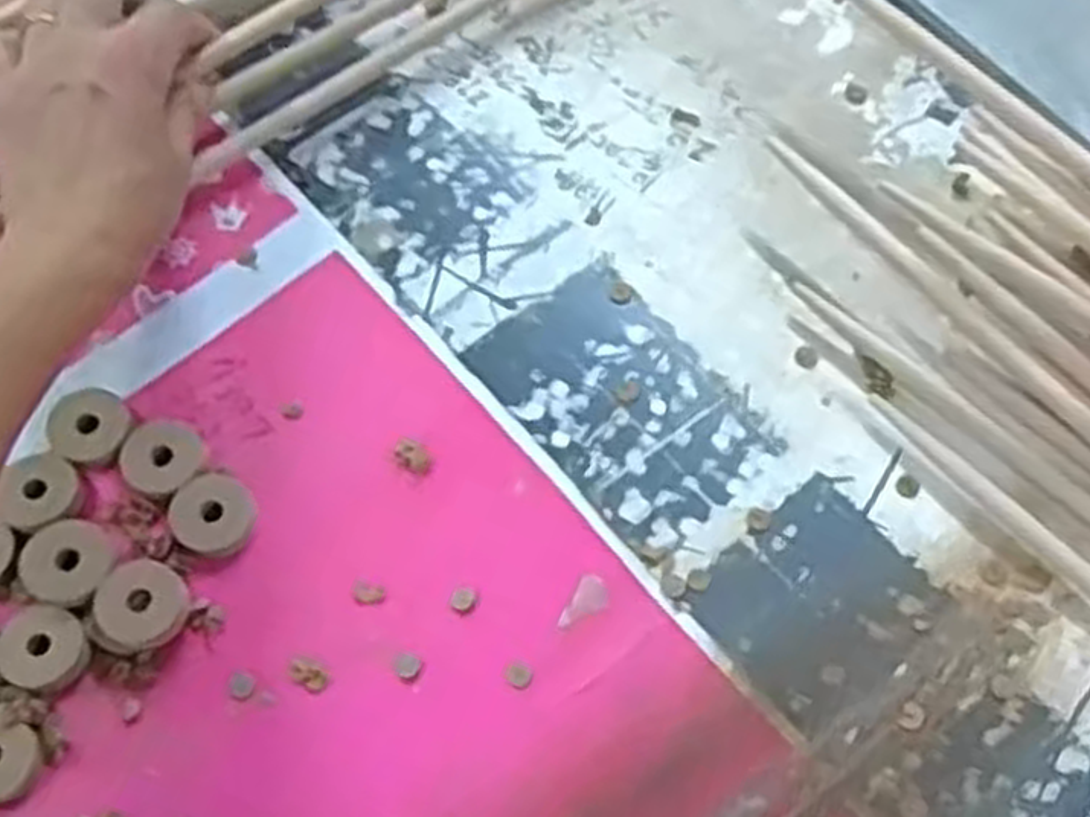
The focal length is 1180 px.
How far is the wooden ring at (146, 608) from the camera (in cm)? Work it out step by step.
Opposite edges: (89, 608), (193, 608)
True size ≈ 4.2 cm
Size in pixels = 193 − 89 = 104 px
Depth = focal length × true size / size in pixels = 1180 × 4.2 / 104 = 47.7 cm
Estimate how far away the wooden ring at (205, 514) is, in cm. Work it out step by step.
Opposite edges: (165, 513), (255, 513)
True size ≈ 3.8 cm
Size in pixels = 255 − 165 = 90 px
Depth = focal length × true size / size in pixels = 1180 × 3.8 / 90 = 49.8 cm
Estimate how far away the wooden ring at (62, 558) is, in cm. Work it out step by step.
Opposite edges: (96, 524), (35, 601)
True size ≈ 4.1 cm
Size in pixels = √((96 − 35)² + (601 − 524)²) = 98 px
Depth = focal length × true size / size in pixels = 1180 × 4.1 / 98 = 49.4 cm
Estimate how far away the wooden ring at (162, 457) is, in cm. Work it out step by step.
Opposite edges: (117, 461), (207, 461)
True size ≈ 3.9 cm
Size in pixels = 207 − 117 = 90 px
Depth = focal length × true size / size in pixels = 1180 × 3.9 / 90 = 51.1 cm
